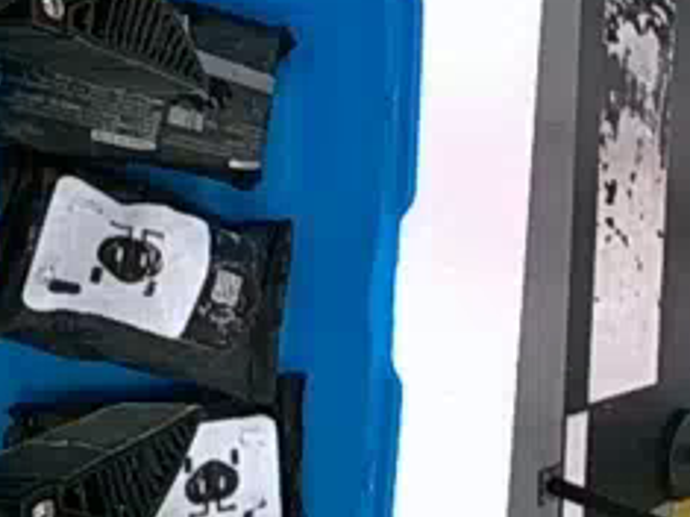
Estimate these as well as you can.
Looking at pixel column 600, row 351 and pixel column 251, row 477, the camera sits closer to pixel column 251, row 477.
Looking at the black packets at column 265, row 262 and the white labels at column 77, row 239, the camera sits closer to the white labels.
Looking at pixel column 462, row 371 and pixel column 7, row 345, the camera sits closer to pixel column 7, row 345.
Looking at pixel column 115, row 304 and pixel column 347, row 71, the camera sits closer to pixel column 115, row 304.
Measured in 3D, the distance from pixel column 600, row 351 to the white labels at column 77, row 239 is 1828 millimetres.
